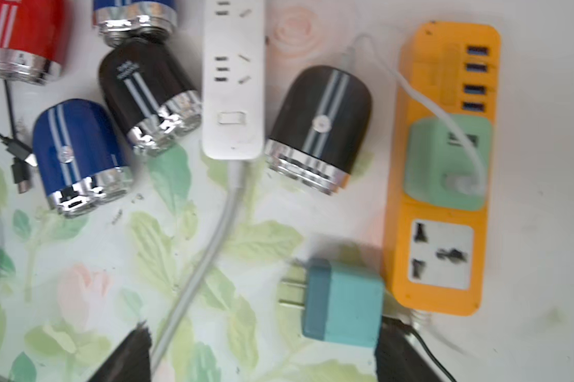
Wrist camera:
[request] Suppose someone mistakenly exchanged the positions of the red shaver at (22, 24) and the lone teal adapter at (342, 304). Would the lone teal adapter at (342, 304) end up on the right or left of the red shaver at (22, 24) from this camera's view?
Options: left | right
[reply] left
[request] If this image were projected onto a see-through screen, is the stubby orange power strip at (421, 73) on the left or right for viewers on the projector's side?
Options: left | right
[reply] right
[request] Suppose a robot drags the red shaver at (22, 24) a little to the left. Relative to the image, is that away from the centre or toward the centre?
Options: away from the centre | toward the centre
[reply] away from the centre
